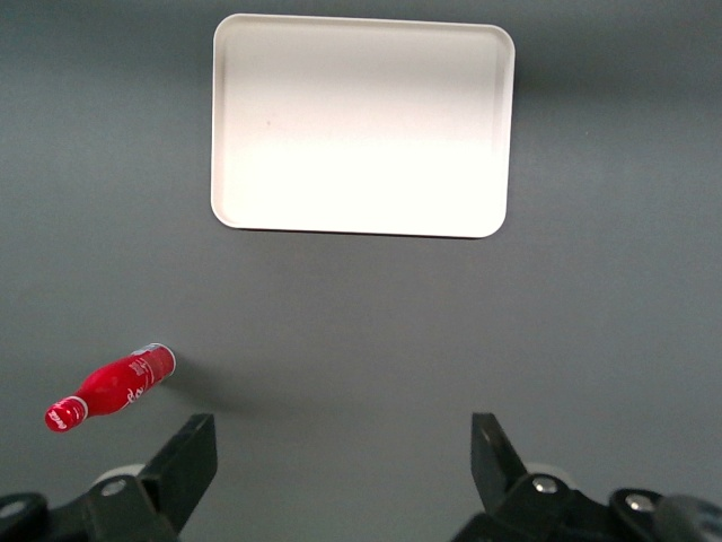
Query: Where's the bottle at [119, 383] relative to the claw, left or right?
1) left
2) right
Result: 1
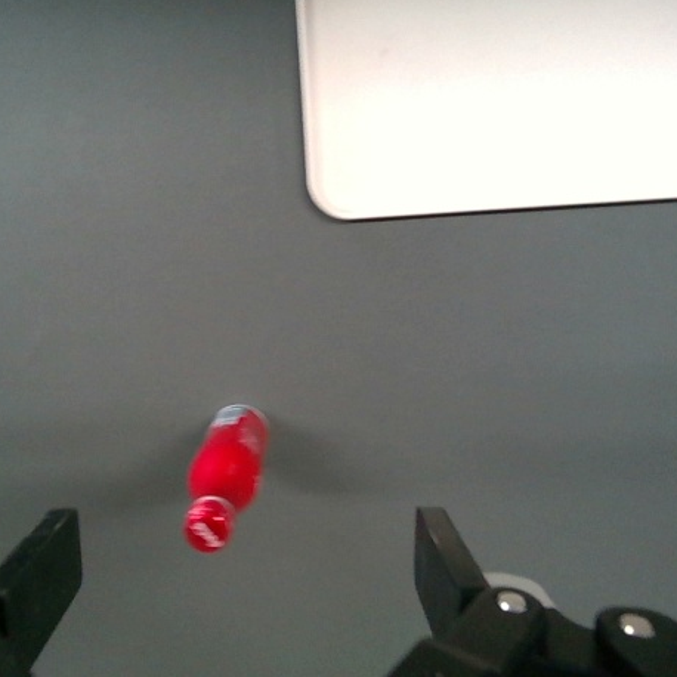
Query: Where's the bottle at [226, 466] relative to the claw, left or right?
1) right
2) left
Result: 2
